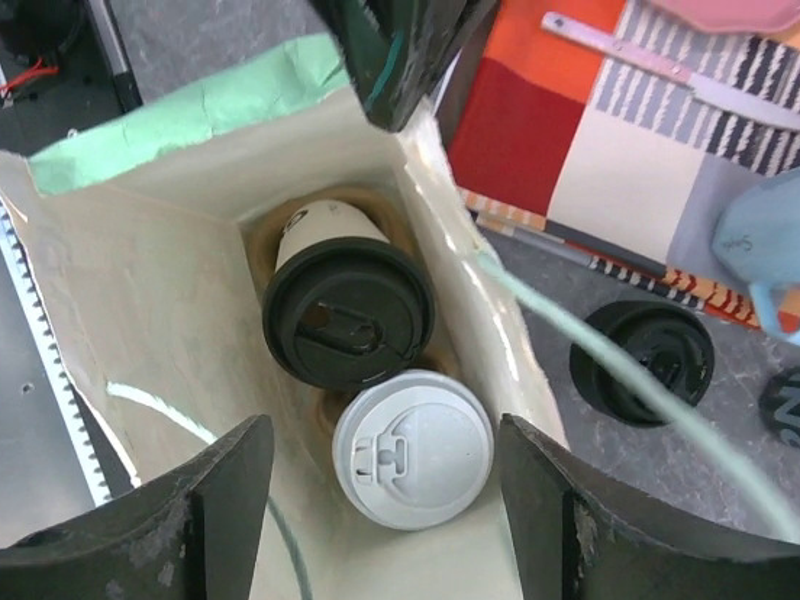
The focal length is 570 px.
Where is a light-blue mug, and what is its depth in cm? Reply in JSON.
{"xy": [799, 247], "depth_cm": 32.5}
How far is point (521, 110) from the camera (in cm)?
41.3
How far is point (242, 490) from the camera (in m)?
0.12
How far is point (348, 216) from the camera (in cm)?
32.1
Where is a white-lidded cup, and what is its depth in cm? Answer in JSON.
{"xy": [410, 448], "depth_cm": 30.8}
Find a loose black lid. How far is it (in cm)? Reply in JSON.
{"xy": [641, 360], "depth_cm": 38.2}
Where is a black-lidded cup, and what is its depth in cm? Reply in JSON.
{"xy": [348, 316], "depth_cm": 29.0}
